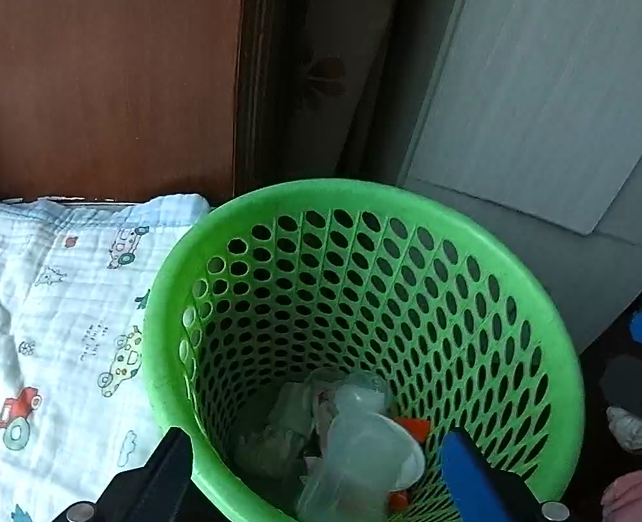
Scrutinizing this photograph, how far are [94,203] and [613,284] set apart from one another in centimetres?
94.9

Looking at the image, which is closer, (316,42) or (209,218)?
(209,218)

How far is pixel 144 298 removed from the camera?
255 millimetres

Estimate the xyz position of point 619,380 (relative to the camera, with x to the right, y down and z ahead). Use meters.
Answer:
(0.102, 0.035, 0.103)

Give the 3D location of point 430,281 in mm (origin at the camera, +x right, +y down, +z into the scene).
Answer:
(94, 16, 336)

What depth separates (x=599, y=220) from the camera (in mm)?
576

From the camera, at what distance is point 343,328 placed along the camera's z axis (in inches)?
15.51

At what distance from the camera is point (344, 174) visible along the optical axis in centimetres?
71.1

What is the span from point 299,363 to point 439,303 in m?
0.167

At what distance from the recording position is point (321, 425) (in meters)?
0.356

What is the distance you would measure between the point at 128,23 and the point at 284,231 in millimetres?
202

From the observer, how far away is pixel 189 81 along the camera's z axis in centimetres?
26.1

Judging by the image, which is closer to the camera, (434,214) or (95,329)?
(95,329)

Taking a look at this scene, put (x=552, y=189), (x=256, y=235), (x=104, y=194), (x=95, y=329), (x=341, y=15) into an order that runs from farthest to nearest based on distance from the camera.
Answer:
(x=552, y=189)
(x=341, y=15)
(x=104, y=194)
(x=256, y=235)
(x=95, y=329)

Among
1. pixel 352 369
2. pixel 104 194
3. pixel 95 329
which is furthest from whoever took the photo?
pixel 352 369

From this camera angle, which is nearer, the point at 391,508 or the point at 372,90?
the point at 391,508

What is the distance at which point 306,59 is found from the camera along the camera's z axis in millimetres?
535

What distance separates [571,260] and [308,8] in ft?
2.095

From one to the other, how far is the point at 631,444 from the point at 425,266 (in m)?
0.617

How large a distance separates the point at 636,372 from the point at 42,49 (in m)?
0.401

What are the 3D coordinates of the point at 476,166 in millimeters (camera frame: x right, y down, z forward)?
(227, -146, 547)

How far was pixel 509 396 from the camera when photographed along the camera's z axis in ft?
0.861

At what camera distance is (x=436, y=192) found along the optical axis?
58.8 cm
